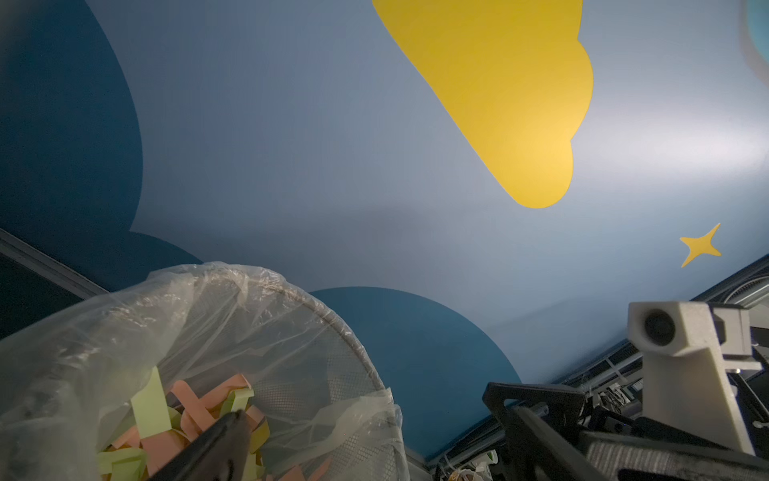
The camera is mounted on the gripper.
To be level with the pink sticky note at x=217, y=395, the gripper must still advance 14.3 cm.
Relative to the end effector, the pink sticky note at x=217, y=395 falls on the left.
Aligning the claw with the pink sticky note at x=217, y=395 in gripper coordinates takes 18.3 cm to the left and 18.0 cm down.
